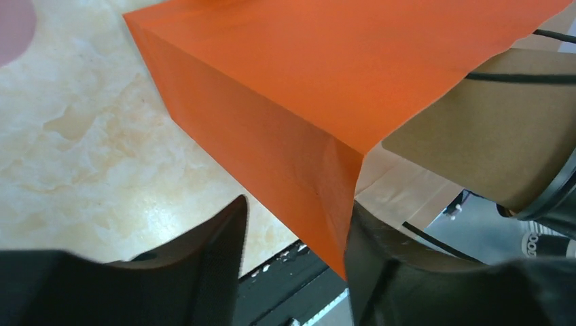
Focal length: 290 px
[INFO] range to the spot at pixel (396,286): 6.4 cm
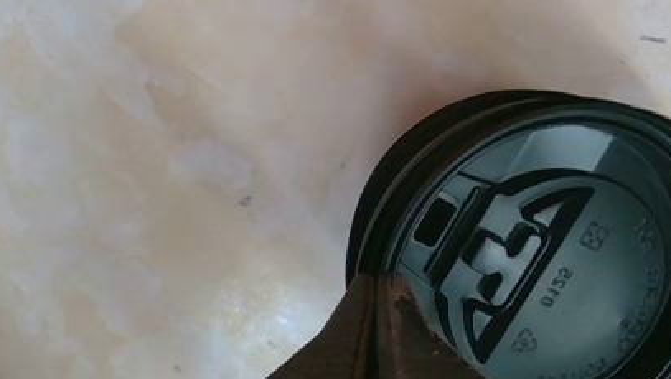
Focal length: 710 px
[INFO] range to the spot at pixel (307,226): 22.4 cm
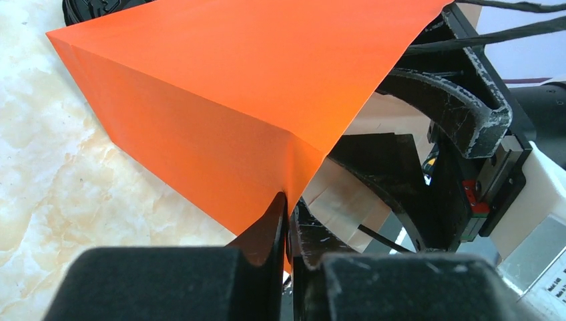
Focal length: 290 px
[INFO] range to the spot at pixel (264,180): 13.5 cm
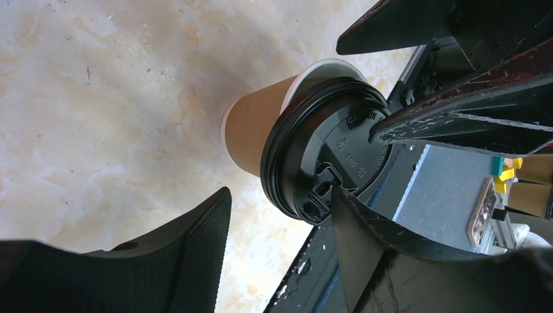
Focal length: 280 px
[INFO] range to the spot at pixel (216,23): 21.0 cm
